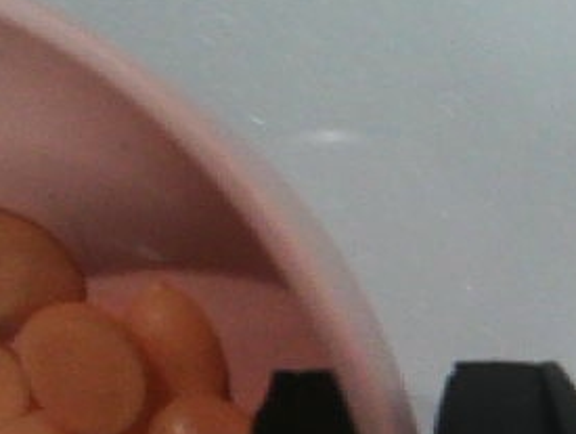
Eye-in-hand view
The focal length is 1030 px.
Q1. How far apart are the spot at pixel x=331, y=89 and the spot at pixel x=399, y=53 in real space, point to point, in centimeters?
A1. 1.5 cm

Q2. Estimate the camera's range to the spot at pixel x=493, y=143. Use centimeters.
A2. 19.8 cm

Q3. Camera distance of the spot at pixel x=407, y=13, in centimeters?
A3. 20.1 cm

